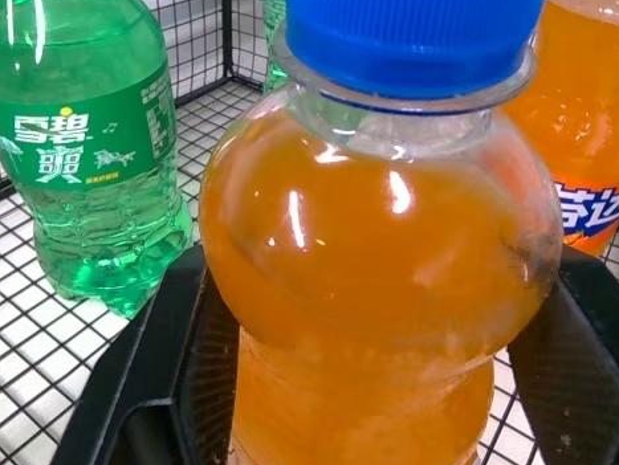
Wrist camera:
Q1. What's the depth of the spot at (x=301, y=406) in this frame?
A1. About 8.8 cm

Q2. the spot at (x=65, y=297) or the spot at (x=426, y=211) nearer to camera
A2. The spot at (x=426, y=211)

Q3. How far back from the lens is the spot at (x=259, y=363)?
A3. About 9.0 cm

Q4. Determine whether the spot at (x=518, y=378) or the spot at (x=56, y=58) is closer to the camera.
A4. The spot at (x=518, y=378)

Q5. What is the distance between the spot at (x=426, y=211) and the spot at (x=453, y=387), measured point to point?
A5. About 3.8 cm

